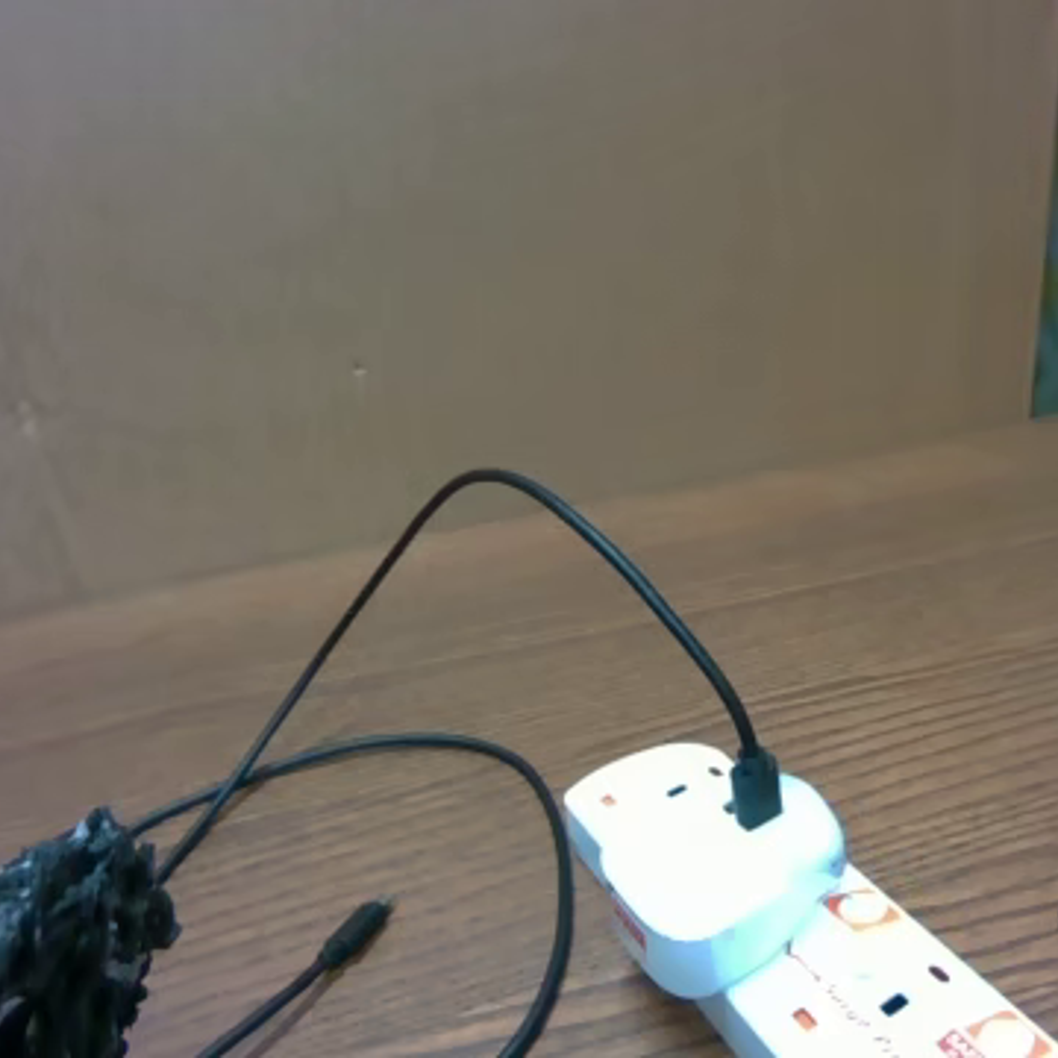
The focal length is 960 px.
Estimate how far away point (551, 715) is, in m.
0.432
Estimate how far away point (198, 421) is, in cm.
57.1
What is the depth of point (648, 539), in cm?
58.8
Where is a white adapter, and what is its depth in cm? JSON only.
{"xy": [715, 886], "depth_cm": 26.4}
